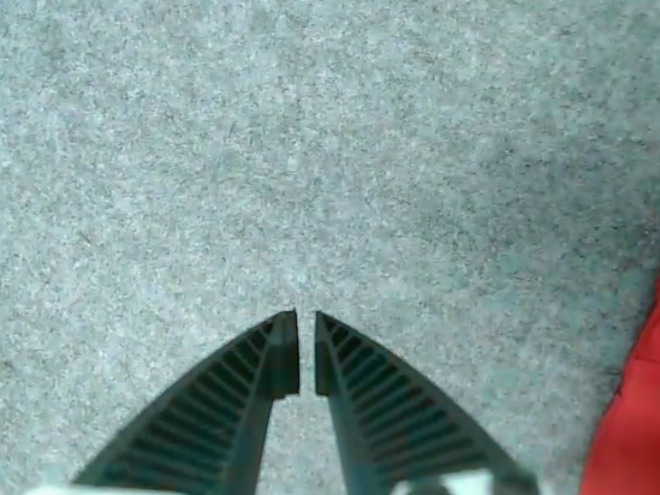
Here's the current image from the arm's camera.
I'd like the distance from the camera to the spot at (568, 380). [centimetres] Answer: The camera is 25.9 centimetres from the spot at (568, 380).
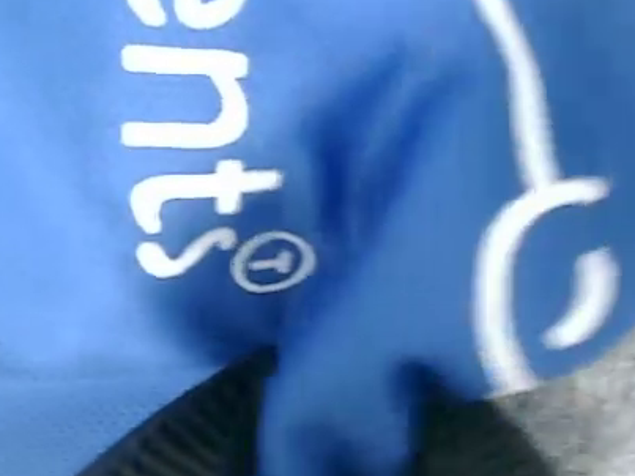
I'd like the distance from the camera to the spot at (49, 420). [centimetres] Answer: The camera is 12.5 centimetres from the spot at (49, 420).
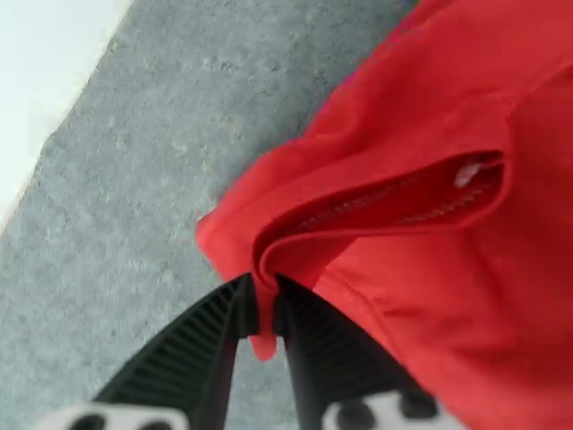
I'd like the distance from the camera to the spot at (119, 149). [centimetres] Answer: The camera is 25.8 centimetres from the spot at (119, 149).
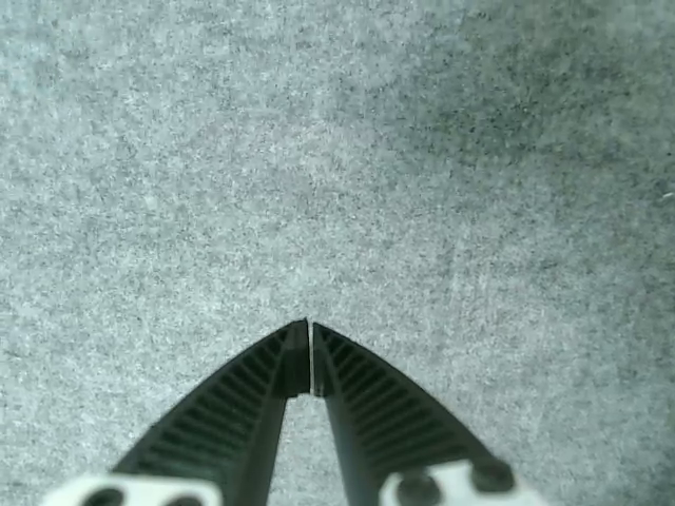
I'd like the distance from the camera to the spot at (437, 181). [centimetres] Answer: The camera is 20.4 centimetres from the spot at (437, 181).
